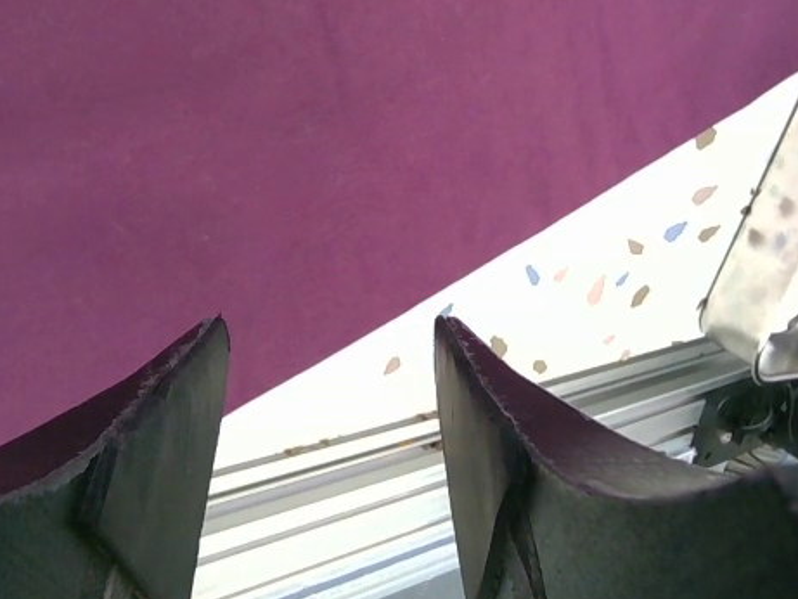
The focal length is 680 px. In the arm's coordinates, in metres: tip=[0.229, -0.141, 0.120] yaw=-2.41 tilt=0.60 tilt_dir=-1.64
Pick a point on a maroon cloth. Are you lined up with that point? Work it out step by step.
Maroon cloth: pixel (163, 59)
Spot straight below the gripper: (209, 166)
Gap right in the image ≈ -0.011 m
Gap up in the image ≈ 0.038 m
Image right, in the arm's axes = (cos(yaw), sin(yaw)) = (cos(-2.41), sin(-2.41)) = (-0.744, -0.668)
Image up, in the arm's axes = (-sin(yaw), cos(yaw)) = (0.668, -0.744)
Move = gap right * image right + gap up * image up = -0.011 * (-0.744, -0.668) + 0.038 * (0.668, -0.744) = (0.034, -0.021) m
Goal = tip + move = (0.229, -0.141) + (0.034, -0.021) = (0.263, -0.162) m
Length of the move = sqrt(0.034^2 + (-0.021)^2) = 0.040 m
Lined up (within 0.02 m)? 0.040 >= 0.02, so no
